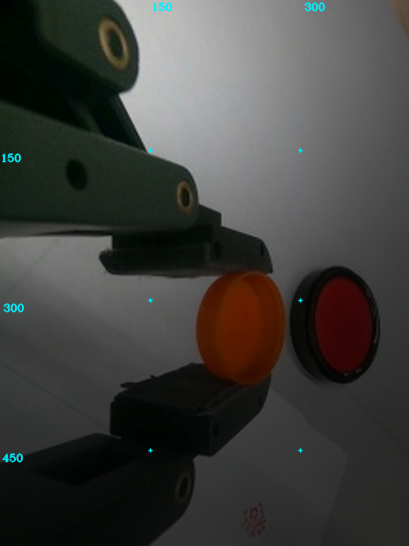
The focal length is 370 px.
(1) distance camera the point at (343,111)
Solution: around 26.1 centimeters
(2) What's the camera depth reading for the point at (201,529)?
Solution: around 15.8 centimeters
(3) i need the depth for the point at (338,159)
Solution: around 25.0 centimeters
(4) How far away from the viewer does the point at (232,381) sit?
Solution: around 8.4 centimeters
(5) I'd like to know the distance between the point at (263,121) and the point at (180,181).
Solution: around 16.1 centimeters
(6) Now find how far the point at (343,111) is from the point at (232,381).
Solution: around 24.0 centimeters
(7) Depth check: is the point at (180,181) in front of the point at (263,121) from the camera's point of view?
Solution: yes
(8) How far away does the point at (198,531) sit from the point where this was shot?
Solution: around 15.7 centimeters
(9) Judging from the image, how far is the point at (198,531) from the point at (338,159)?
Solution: around 23.1 centimeters
